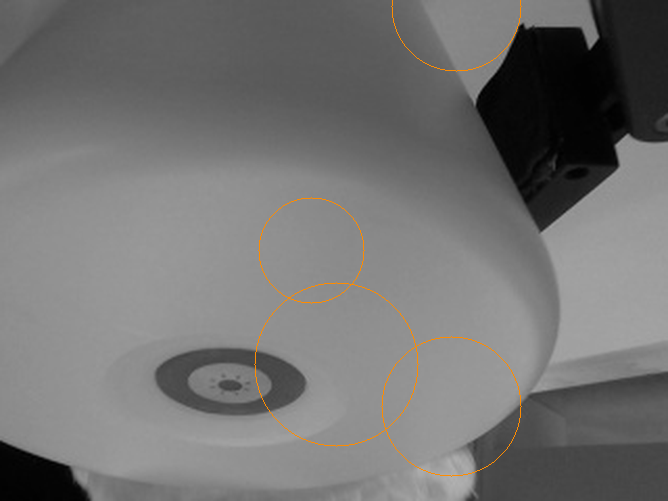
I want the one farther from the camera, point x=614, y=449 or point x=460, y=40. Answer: Between point x=614, y=449 and point x=460, y=40, the object deeper in the scene is point x=614, y=449.
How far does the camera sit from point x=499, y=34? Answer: The range from the camera to point x=499, y=34 is 20 centimetres.
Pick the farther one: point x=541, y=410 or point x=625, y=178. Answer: Of the pair point x=541, y=410 and point x=625, y=178, the one farther out is point x=541, y=410.
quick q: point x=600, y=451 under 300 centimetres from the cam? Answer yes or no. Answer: yes
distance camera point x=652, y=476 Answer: The depth of point x=652, y=476 is 138 centimetres.
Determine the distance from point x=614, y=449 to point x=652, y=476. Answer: Measured point to point, point x=614, y=449 and point x=652, y=476 are 12 centimetres apart.
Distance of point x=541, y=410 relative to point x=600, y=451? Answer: As the crow flies, point x=600, y=451 to point x=541, y=410 is 75 centimetres.
